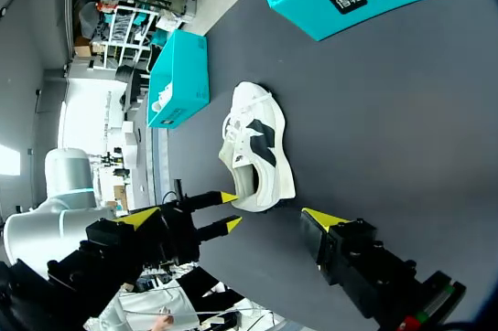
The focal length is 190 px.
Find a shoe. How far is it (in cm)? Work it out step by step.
Location: (253, 126)
Endpoints: (221, 151), (281, 142)
Size in pixels = √((281 - 221)² + (151 - 142)²) = 61 px
Physical size ≈ 12.4 cm
Distance = focal length × physical size / size in pixels = 190 × 12.4 / 61 = 38.6 cm
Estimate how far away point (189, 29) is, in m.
2.960
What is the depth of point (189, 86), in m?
0.614
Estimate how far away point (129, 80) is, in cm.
366.6
